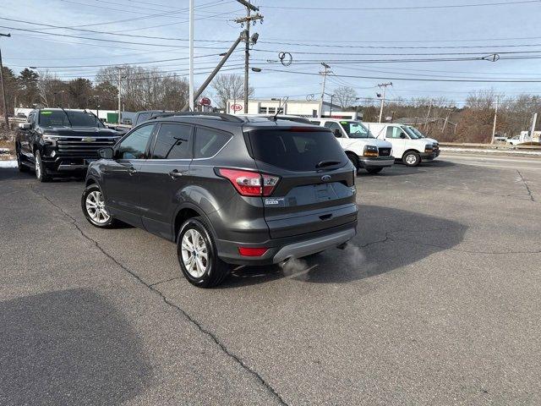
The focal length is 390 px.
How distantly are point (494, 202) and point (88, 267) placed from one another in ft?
30.5

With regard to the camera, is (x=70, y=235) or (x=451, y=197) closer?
(x=70, y=235)

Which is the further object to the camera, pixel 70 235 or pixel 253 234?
pixel 70 235

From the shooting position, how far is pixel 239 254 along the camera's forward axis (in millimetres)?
3715

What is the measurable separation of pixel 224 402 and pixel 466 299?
2.81 meters

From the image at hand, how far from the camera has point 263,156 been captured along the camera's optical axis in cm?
377

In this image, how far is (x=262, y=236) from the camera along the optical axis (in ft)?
12.0

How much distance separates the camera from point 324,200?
4.12 meters

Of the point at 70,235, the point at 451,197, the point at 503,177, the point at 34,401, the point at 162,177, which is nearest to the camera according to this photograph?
the point at 34,401

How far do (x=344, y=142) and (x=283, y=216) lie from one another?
1146 centimetres

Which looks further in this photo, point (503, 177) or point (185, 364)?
point (503, 177)

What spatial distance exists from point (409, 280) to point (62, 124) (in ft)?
33.3

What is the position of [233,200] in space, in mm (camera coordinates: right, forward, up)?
(-345, 3674, 28)

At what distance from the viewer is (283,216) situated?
376 cm

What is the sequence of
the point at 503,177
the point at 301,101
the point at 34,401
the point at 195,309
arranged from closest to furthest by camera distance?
the point at 34,401, the point at 195,309, the point at 503,177, the point at 301,101

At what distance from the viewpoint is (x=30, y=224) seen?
632 cm

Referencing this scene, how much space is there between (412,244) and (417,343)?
291cm

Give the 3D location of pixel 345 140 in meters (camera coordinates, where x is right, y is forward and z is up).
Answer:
(2.80, 14.66, 2.33)

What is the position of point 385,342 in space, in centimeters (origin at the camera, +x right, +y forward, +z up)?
(94, 320, -114)

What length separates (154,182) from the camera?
15.4ft

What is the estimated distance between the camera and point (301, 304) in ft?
12.5

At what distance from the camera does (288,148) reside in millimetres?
4008

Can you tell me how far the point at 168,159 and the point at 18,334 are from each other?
7.51ft
